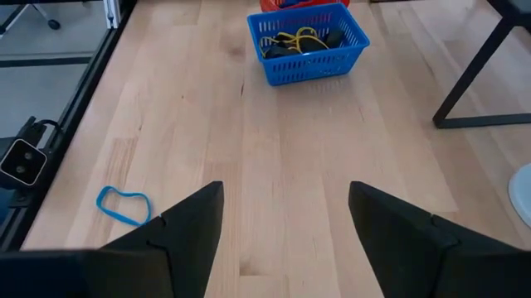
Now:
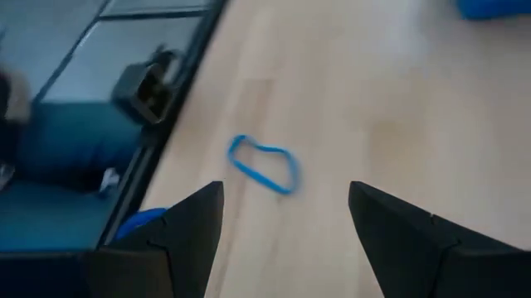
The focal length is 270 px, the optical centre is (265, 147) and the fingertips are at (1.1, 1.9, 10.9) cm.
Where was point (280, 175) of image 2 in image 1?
[138, 214]
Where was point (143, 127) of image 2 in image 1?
[16, 190]
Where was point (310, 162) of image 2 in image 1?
[161, 200]
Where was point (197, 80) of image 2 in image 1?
[73, 143]
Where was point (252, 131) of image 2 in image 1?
[118, 182]
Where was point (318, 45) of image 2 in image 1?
[172, 108]
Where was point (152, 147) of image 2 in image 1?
[25, 207]
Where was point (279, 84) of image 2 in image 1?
[141, 140]
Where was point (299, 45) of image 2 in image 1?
[159, 109]
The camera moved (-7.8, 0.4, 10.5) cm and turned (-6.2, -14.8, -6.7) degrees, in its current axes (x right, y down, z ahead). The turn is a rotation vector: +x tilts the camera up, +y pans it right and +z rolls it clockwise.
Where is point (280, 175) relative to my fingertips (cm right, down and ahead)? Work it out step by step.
In image 1: (138, 214)
Lens distortion: small
Without the rotation = (138, 214) rotated by (6.2, 14.8, 6.7) degrees = (212, 170)
Parallax in x = 212 - 280 = -68 px
Pixels from centre = 212 - 265 = -53 px
Depth = (focal length * move right - pixels from centre * move ahead) / parallax = (270 * (-7.8) - (-53) * 10.5) / (-68) = (-2106 - (-556.5)) / (-68) = -1549.5 / (-68) = 22.8 cm
Right of the camera = (x - centre x) * depth / focal length = (280 - 265) * 22.8 / 270 = 1.3 cm
Down from the camera = (y - centre y) * depth / focal length = (175 - 147) * 22.8 / 270 = 2.4 cm
Offset = (right, down, depth) - fingertips = (1.3, 2.4, 22.8) - (1.1, 1.9, 10.9) = (0.2, 0.5, 11.9) cm
Between the fingers? no
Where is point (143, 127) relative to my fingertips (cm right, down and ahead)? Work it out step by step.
In image 1: (16, 190)
Lens distortion: small, but the shift is too small to rely on once the turn is undone
Depth by eye ≈ 27.1 cm
Right of the camera = (x - centre x) * depth / focal length = (143 - 265) * 27.1 / 270 = -12.2 cm
Down from the camera = (y - centre y) * depth / focal length = (127 - 147) * 27.1 / 270 = -2.0 cm
Offset = (right, down, depth) - fingertips = (-12.2, -2.0, 27.1) - (1.1, 1.9, 10.9) = (-13.3, -3.9, 16.2) cm
Between the fingers? no
